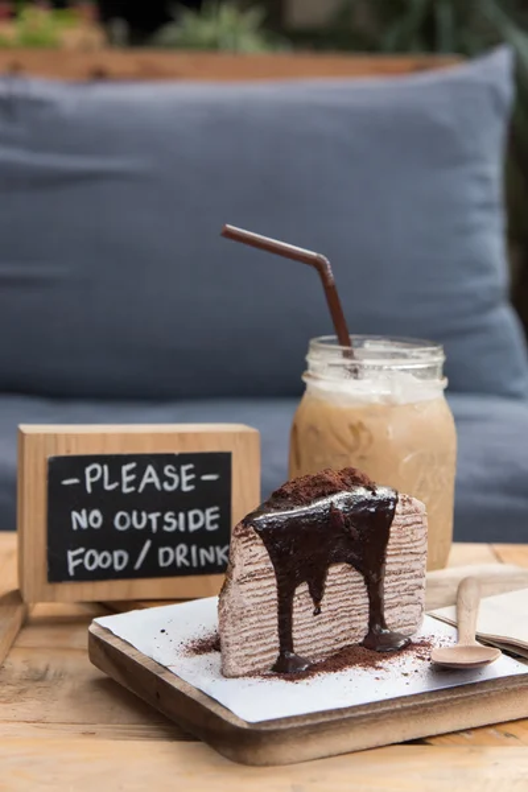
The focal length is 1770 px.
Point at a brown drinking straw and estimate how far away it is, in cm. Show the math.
Pixel: (304, 260)
Opposite edges: (225, 226), (353, 355)
Size in pixels = √((353 - 225)² + (355 - 226)²) = 182 px
Actual size ≈ 9.0 cm
Distance = focal length × actual size / size in pixels = 1770 × 9.0 / 182 = 87.5 cm
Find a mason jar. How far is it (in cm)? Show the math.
Pixel: (382, 423)
Opposite edges: (318, 338), (450, 544)
Size in pixels = √((450 - 318)² + (544 - 338)²) = 245 px
Actual size ≈ 12.7 cm
Distance = focal length × actual size / size in pixels = 1770 × 12.7 / 245 = 91.8 cm
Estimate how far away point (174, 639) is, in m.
0.772
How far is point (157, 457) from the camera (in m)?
0.894
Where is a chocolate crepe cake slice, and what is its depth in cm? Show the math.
Pixel: (322, 573)
Opposite edges: (222, 647), (423, 504)
Size in pixels = √((423 - 222)² + (647 - 504)²) = 247 px
Actual size ≈ 10.4 cm
Distance = focal length × actual size / size in pixels = 1770 × 10.4 / 247 = 74.5 cm
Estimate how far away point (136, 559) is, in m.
0.893
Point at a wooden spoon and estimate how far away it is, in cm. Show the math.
Pixel: (466, 632)
Opposite edges: (463, 667), (470, 577)
Size in pixels = √((470 - 463)² + (667 - 577)²) = 90 px
Actual size ≈ 3.8 cm
Distance = focal length × actual size / size in pixels = 1770 × 3.8 / 90 = 74.7 cm
